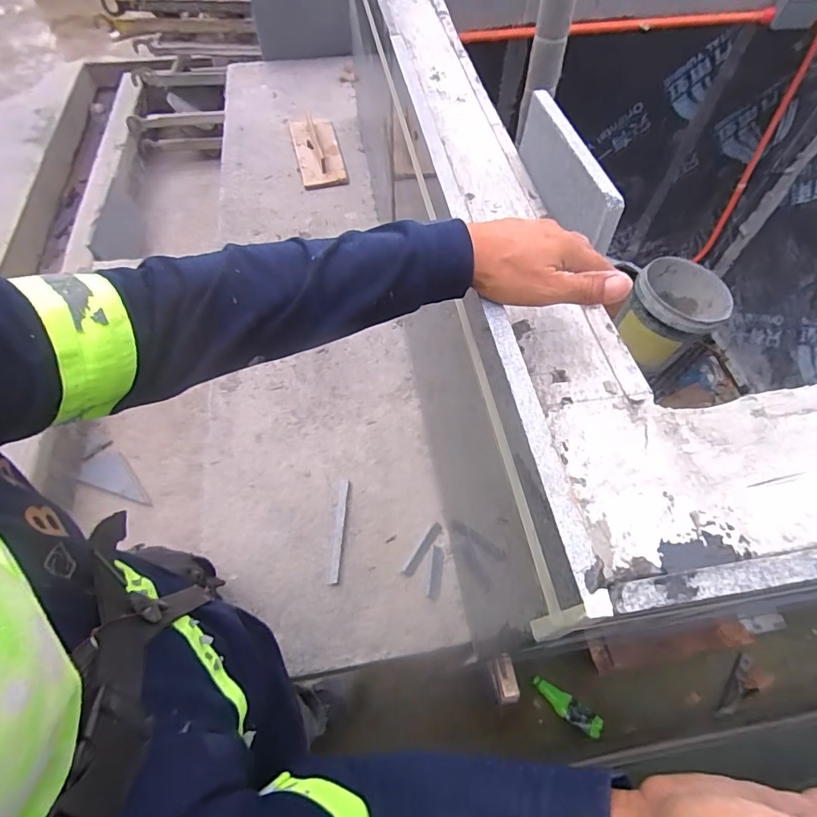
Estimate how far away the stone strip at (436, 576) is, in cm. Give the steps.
Edge pixels: (439, 545), (433, 600)
Physical size ≈ 9.2 cm
Size in the image = √((439 − 433)² + (600 − 545)²) = 55 px
Focal length ≈ 470 px
Depth = focal length × physical size ÷ size in the image = 470 × 9.2 ÷ 55 = 78.6 cm
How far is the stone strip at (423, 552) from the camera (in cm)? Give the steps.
Edge pixels: (440, 523), (405, 575)
Physical size ≈ 10.5 cm
Size in the image = √((440 − 405)² + (575 − 523)²) = 63 px
Depth = focal length × physical size ÷ size in the image = 470 × 10.5 ÷ 63 = 78.3 cm
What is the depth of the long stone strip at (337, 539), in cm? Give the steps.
Edge pixels: (345, 480), (332, 586)
Physical size ≈ 18.4 cm
Size in the image = √((345 − 332)² + (586 − 480)²) = 107 px
Depth = focal length × physical size ÷ size in the image = 470 × 18.4 ÷ 107 = 80.8 cm
